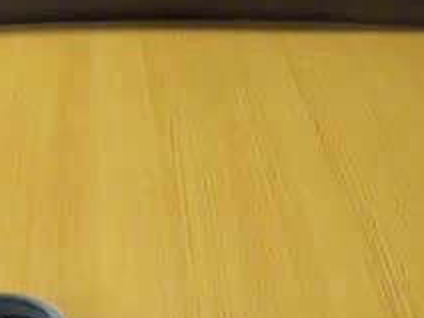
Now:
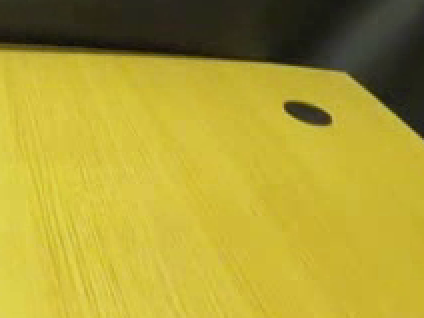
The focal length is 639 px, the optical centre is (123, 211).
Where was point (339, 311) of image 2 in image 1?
out of view
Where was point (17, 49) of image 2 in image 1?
[292, 26]
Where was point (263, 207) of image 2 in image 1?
out of view
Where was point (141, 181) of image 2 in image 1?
out of view
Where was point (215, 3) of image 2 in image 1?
out of view
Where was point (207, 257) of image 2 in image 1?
out of view
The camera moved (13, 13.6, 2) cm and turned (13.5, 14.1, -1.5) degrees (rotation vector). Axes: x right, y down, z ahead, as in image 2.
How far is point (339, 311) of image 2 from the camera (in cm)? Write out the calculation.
Same point in image 1: out of view, so can't triangulate
Depth by eye ≈ 39.4 cm
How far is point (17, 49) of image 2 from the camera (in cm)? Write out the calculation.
Same point in image 1: (292, 26)
Lens distortion: too large to triangulate
Depth by eye ≈ 65.1 cm
